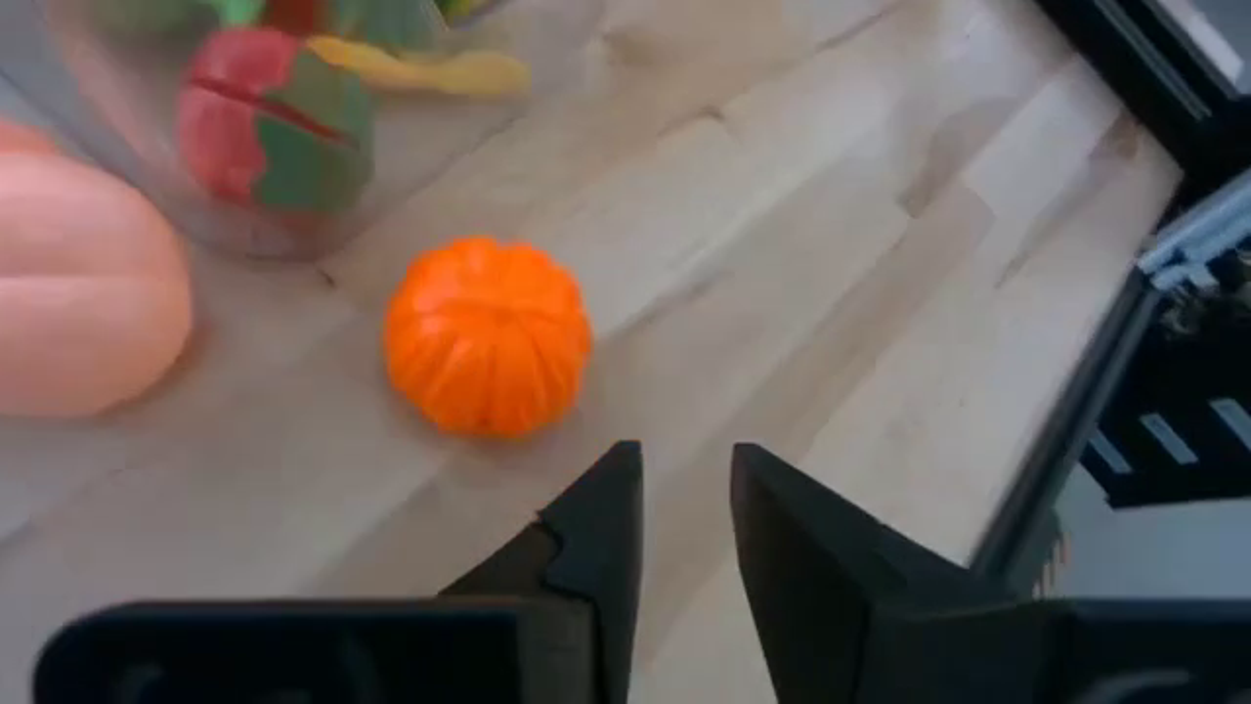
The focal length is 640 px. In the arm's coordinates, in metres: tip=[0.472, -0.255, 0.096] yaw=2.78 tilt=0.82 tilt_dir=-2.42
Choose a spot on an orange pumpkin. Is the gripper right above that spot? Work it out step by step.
Orange pumpkin: pixel (487, 333)
Where the gripper would land: (542, 513)
Gap right in the image ≈ -0.026 m
Gap up in the image ≈ 0.036 m
Image right, in the arm's axes = (cos(yaw), sin(yaw)) = (cos(2.78), sin(2.78)) = (-0.935, 0.354)
Image up, in the arm's axes = (-sin(yaw), cos(yaw)) = (-0.354, -0.935)
Move = gap right × image right + gap up × image up = -0.026 × (-0.935, 0.354) + 0.036 × (-0.354, -0.935) = (0.012, -0.043) m
New position = tip + move = (0.472, -0.255) + (0.012, -0.043) = (0.484, -0.298) m
Distance to move = √(0.012² + (-0.043)²) = 0.045 m
Lined up (within 0.02 m)? 0.045 ≥ 0.02, so no
